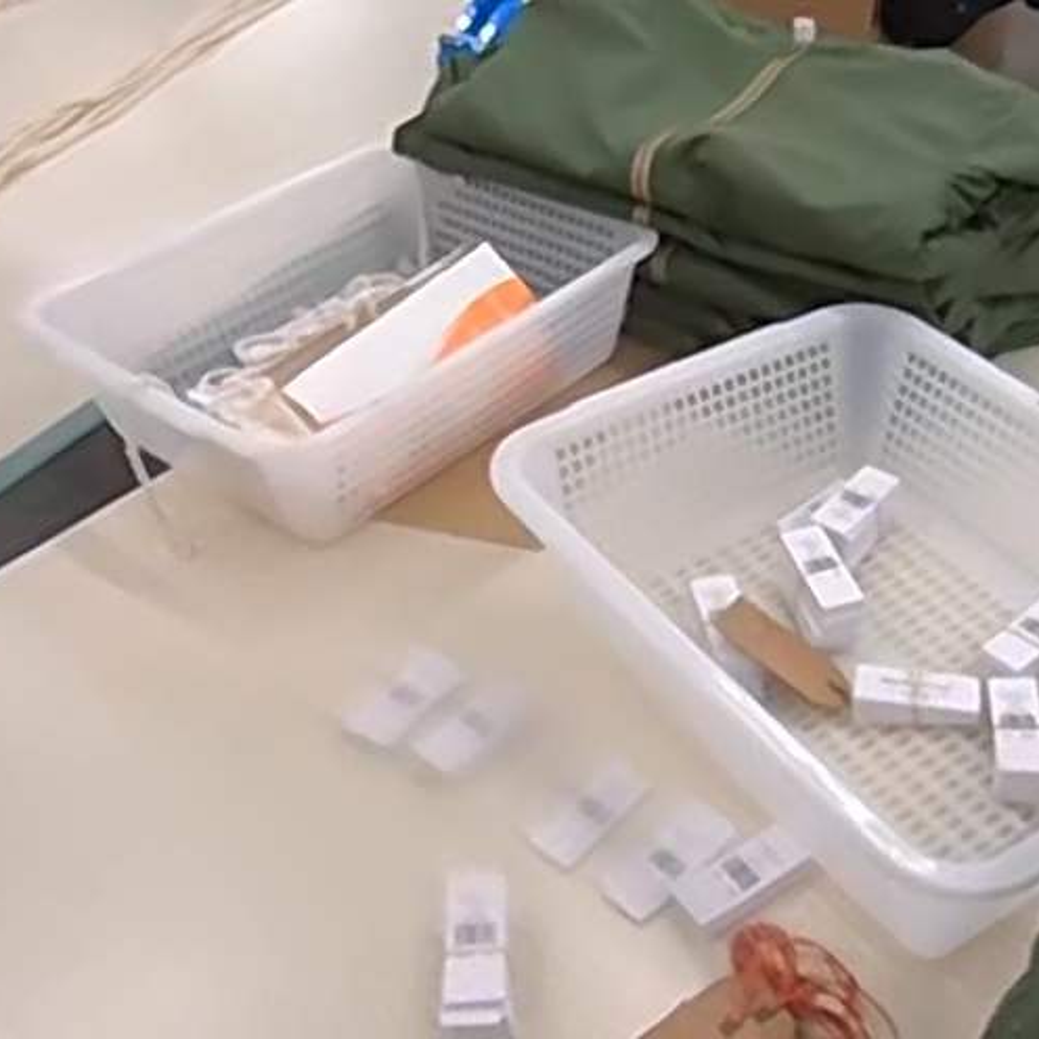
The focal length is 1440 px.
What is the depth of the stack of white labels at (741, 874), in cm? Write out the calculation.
Edge pixels: (688, 915), (792, 838)
Physical span ≈ 7.7 cm
Span in the image = √((792 - 688)² + (915 - 838)²) = 129 px
Distance = focal length × physical span / span in the image = 1440 × 7.7 / 129 = 86.0 cm
